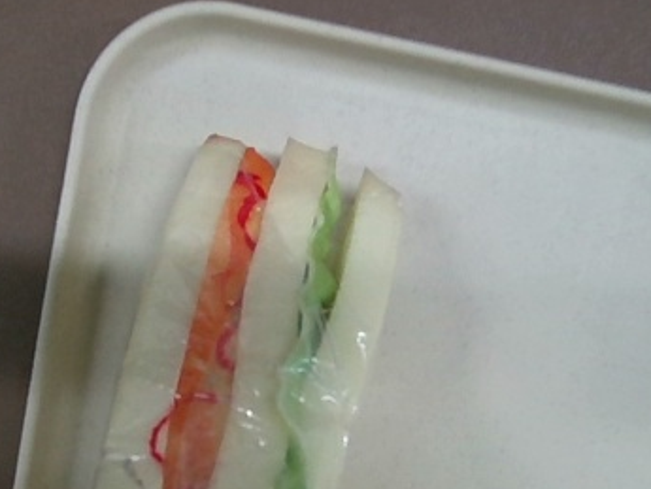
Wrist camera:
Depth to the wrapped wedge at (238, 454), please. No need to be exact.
Approximately 0.12 m.
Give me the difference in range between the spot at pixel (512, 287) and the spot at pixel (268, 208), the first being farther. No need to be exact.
Approximately 0.05 m.
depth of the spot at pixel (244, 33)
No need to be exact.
Approximately 0.20 m.
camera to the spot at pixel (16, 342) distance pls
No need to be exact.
Approximately 0.20 m.
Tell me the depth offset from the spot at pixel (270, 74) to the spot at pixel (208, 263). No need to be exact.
Approximately -0.06 m.
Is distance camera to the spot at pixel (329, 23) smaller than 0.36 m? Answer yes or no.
Yes.
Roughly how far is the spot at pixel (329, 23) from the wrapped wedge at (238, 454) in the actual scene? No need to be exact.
Approximately 0.12 m.
